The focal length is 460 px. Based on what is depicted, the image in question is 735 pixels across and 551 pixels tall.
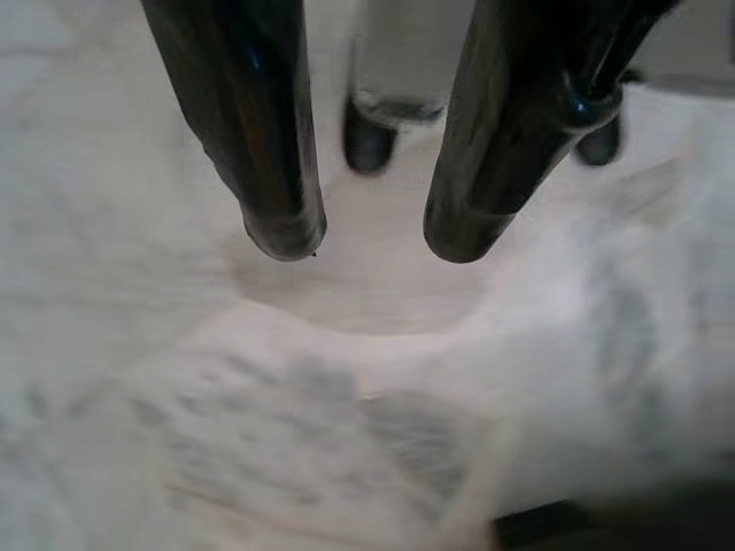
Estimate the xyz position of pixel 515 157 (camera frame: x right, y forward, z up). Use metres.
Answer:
(0.020, 0.063, 0.016)

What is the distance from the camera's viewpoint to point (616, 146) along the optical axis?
0.584 metres

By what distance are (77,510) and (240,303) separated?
52.7 centimetres

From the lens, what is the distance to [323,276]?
0.604m

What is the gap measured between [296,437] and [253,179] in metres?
0.632

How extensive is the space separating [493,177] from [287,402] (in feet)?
1.994

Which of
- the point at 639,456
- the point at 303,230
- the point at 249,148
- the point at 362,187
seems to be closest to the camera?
the point at 249,148

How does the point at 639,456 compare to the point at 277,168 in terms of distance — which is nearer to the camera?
the point at 277,168

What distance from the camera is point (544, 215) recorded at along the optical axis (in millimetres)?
597

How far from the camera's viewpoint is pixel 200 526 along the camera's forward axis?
0.732 metres

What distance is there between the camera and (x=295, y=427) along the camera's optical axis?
636 millimetres

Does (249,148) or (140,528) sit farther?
(140,528)

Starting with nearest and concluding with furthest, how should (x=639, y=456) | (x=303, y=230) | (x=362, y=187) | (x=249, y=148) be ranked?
(x=249, y=148), (x=303, y=230), (x=362, y=187), (x=639, y=456)

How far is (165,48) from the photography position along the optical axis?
0.057 meters

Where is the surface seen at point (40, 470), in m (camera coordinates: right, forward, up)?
(-0.569, 0.775, -0.340)

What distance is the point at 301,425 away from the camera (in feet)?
2.084

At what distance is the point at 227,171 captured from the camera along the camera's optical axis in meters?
0.066

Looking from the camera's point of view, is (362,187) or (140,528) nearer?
(362,187)

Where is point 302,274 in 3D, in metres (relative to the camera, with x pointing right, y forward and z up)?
(-0.091, 0.603, -0.003)

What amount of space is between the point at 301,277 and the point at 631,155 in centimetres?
46.2

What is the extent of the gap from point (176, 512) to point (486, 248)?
2.719 ft

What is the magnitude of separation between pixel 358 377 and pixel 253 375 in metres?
0.145

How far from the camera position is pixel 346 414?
63.1cm
